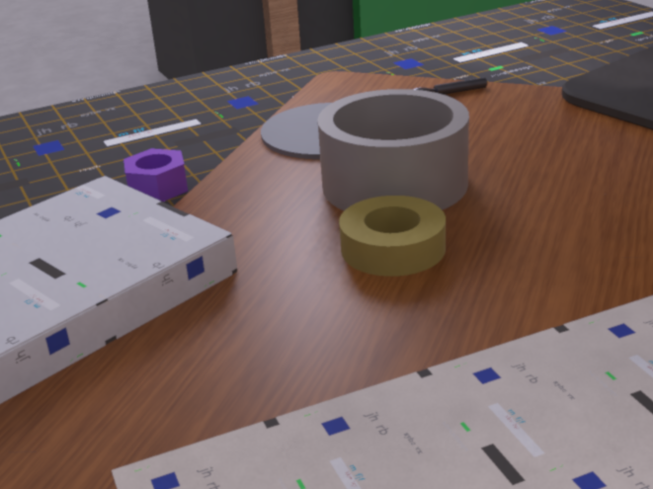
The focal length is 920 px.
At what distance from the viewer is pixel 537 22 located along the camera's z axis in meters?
0.899

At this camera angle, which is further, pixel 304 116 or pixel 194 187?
pixel 304 116

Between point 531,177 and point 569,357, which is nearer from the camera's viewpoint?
point 569,357

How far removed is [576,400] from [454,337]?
0.070 metres

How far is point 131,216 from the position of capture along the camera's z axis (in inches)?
20.95

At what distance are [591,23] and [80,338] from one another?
63.0cm

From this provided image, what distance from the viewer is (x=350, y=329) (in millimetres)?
464

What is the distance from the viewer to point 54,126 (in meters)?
0.734

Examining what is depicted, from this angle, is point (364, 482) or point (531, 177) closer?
point (364, 482)

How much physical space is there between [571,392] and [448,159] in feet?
0.619

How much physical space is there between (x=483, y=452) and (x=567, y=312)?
114 millimetres

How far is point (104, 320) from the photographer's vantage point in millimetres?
460

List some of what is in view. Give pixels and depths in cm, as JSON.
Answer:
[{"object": "nut", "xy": [157, 173], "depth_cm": 59.7}]

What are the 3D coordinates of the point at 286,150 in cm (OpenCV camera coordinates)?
(-2.8, -6.6, 65.1)

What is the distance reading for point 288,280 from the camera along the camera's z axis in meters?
0.508

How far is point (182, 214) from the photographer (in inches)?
20.89

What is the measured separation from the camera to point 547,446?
1.256 feet

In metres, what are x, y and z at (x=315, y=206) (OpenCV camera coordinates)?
(-0.007, -0.024, 0.582)
